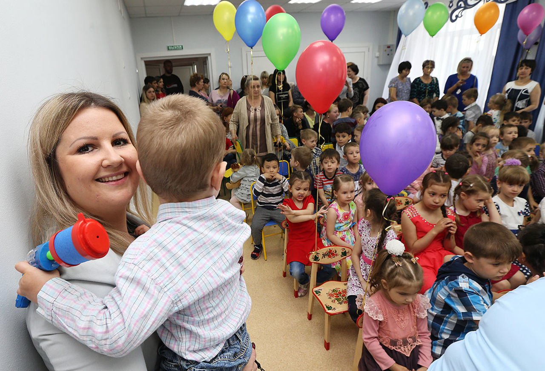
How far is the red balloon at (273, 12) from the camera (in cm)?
480.1
